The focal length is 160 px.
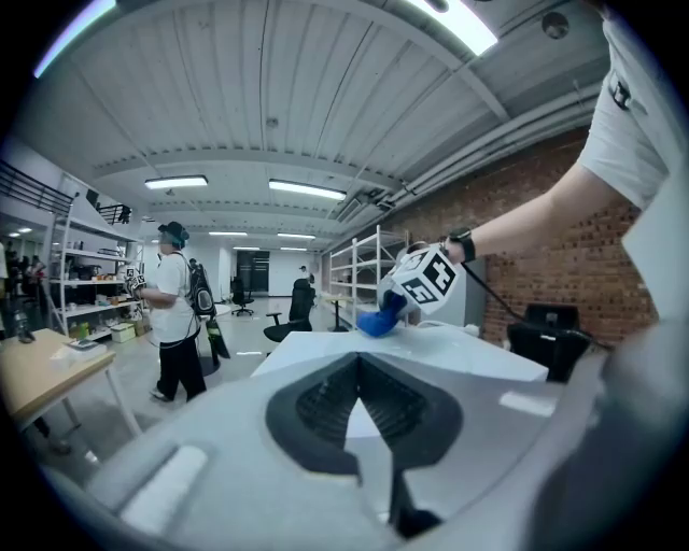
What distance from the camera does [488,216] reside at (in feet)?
4.681

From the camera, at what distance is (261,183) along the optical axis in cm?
245.5

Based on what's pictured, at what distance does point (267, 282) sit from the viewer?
5.003m

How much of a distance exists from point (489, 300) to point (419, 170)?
6.767ft

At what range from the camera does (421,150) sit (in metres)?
1.705

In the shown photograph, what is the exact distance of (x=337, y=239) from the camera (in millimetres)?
4868

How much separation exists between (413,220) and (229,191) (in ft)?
11.460

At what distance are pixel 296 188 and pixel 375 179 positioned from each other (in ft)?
3.924

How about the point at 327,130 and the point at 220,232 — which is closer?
the point at 327,130

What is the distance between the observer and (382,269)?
3.357 metres

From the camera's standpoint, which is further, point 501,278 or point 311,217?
point 311,217

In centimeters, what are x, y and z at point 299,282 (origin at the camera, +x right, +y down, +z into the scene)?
(-73.2, 14.7, 219.7)

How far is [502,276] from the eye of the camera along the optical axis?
131.2cm

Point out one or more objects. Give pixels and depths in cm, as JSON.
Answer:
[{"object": "cloth", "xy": [377, 321], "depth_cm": 34.6}]

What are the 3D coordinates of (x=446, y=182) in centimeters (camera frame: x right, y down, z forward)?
(125.6, -120.2, 183.0)

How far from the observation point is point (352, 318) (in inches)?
134.07

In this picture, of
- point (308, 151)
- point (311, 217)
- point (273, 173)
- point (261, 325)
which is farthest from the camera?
point (311, 217)

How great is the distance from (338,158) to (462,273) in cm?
209.7
